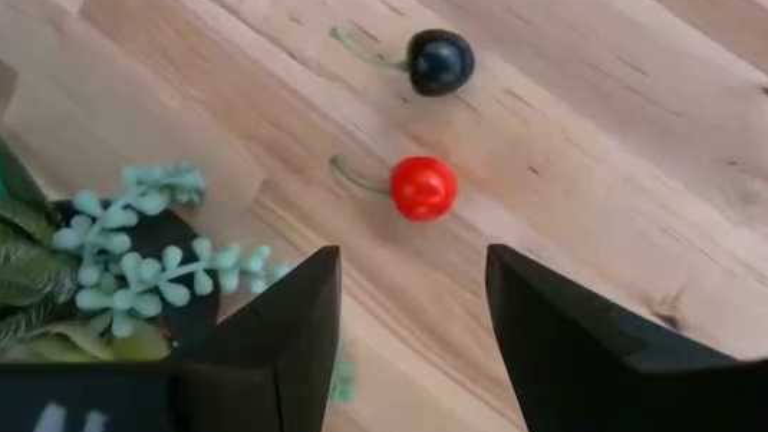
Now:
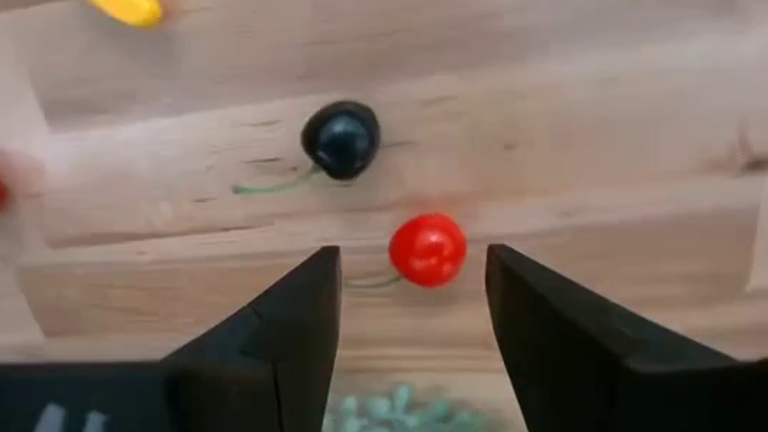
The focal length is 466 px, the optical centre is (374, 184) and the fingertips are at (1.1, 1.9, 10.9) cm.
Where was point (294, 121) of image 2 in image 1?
[413, 24]
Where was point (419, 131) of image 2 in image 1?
[487, 106]
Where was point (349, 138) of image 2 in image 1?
[445, 66]
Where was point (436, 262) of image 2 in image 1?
[421, 200]
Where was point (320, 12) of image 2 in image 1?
out of view
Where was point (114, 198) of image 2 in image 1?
out of view
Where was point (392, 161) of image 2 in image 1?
[450, 110]
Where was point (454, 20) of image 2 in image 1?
[576, 53]
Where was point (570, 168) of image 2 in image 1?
[558, 220]
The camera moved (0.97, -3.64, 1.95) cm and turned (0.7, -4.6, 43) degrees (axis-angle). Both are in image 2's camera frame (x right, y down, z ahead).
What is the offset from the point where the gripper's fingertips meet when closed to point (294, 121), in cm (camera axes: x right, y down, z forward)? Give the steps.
Same point in image 1: (413, 24)
Lens distortion: small
With the camera's turn undone = (413, 24) rotated by (-0.7, 4.6, -43) degrees = (330, 33)
Disparity in y = 33 − 121 = -88 px
Pixels from centre = 33 − 184 = -151 px
Depth = (focal length × move down − pixels from centre × move ahead) / disparity = (466 × (-3.64) − (-151) × 1.95) / (-88) = (-1696.24 − (-294.45)) / (-88) = -1401.79 / (-88) = 15.9 cm
Right of the camera = (x − centre x) × depth / focal length = (294 − 374) × 15.9 / 466 = -2.7 cm
Down from the camera = (y − centre y) × depth / focal length = (121 − 184) × 15.9 / 466 = -2.1 cm
From the fingertips = (right, down, depth) − fingertips = (-2.7, -2.1, 15.9) − (1.1, 1.9, 10.9) = (-3.8, -4.0, 5.0) cm
Between the fingers? no
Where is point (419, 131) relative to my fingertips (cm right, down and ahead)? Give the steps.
Same point in image 1: (487, 106)
Lens distortion: small
With the camera's turn undone = (487, 106) rotated by (-0.7, 4.6, -43) degrees = (440, 40)
Disparity in y = 40 − 131 = -91 px
Pixels from centre = 40 − 184 = -144 px
Depth = (focal length × move down − pixels from centre × move ahead) / disparity = (466 × (-3.64) − (-144) × 1.95) / (-91) = (-1696.24 − (-280.8)) / (-91) = -1415.44 / (-91) = 15.6 cm
Right of the camera = (x − centre x) × depth / focal length = (419 − 374) × 15.6 / 466 = 1.5 cm
Down from the camera = (y − centre y) × depth / focal length = (131 − 184) × 15.6 / 466 = -1.8 cm
From the fingertips = (right, down, depth) − fingertips = (1.5, -1.8, 15.6) − (1.1, 1.9, 10.9) = (0.4, -3.7, 4.7) cm
Between the fingers? no
